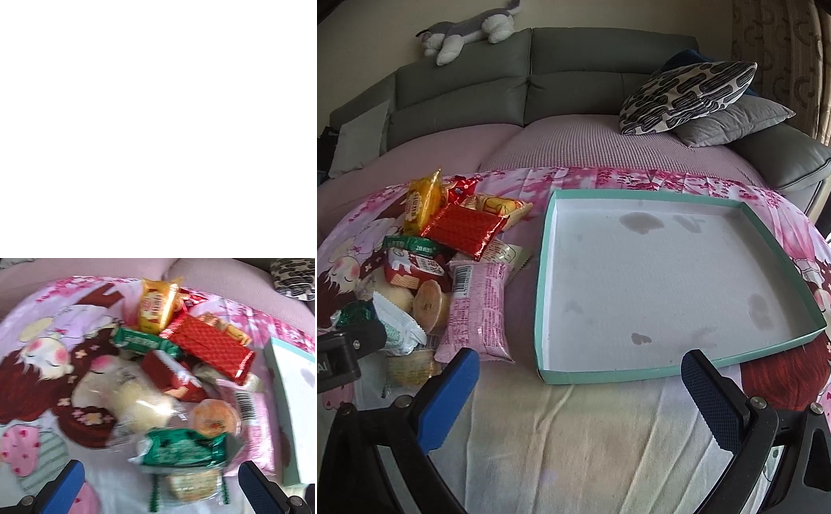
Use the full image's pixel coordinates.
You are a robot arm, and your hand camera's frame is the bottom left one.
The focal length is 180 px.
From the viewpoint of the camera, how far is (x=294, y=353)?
26.8 cm

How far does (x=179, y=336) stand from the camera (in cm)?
23.5

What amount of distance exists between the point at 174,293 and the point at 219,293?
0.245 m

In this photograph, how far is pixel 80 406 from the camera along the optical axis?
7.62 inches

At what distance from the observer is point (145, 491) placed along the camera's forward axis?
0.487 feet

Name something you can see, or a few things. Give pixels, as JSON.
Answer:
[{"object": "green pack", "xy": [181, 449]}]

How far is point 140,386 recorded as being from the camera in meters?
0.164

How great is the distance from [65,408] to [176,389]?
127 millimetres

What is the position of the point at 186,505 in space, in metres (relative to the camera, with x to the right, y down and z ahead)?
(0.027, 0.111, 0.143)

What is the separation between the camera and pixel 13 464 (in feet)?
0.467

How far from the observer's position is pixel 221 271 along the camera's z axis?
491mm

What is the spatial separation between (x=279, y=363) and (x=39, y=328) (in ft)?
1.364

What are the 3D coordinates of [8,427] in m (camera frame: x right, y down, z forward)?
(-0.181, 0.042, 0.162)

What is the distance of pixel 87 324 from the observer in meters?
0.265

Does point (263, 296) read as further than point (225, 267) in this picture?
No

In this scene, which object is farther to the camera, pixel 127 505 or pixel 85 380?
pixel 85 380

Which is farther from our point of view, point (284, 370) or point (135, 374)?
point (284, 370)

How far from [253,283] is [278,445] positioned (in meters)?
0.522
